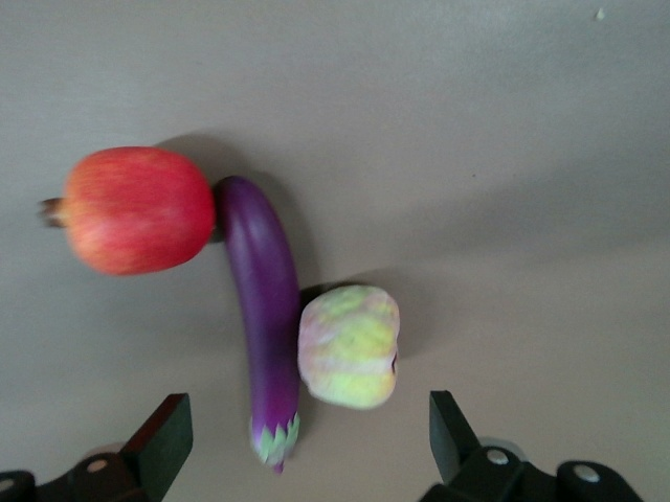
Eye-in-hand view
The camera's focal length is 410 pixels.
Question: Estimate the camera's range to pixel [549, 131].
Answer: 24.5 cm

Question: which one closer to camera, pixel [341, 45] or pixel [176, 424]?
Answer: Pixel [176, 424]

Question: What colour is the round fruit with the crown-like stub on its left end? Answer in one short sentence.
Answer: It is red with some orange-yellow patches.

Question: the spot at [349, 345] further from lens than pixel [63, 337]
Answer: No

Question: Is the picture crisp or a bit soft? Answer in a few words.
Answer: A bit soft and slightly blurry.

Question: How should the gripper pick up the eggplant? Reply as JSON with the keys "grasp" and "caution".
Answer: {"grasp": "close the jaws across its narrow width, near the middle of its length", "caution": "it sits close against the items on either side, so make room for the jaws first and squeeze gently"}

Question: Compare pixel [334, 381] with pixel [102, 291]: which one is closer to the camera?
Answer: Pixel [334, 381]

